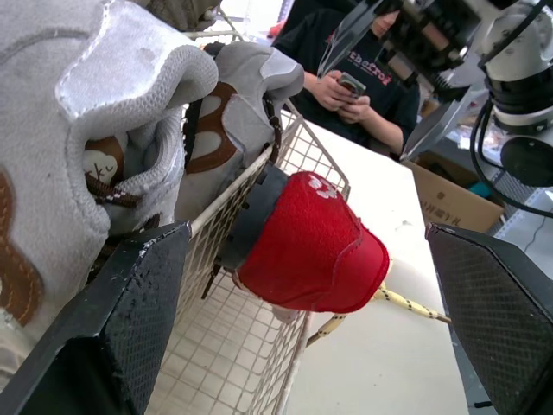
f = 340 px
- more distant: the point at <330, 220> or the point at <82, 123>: The point at <330, 220>.
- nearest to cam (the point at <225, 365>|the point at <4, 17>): The point at <4, 17>.
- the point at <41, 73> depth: 7.5 centimetres.
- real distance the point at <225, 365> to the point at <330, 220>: 16.0 centimetres.
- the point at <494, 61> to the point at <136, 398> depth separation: 25.0 centimetres.
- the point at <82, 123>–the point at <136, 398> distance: 5.9 centimetres.
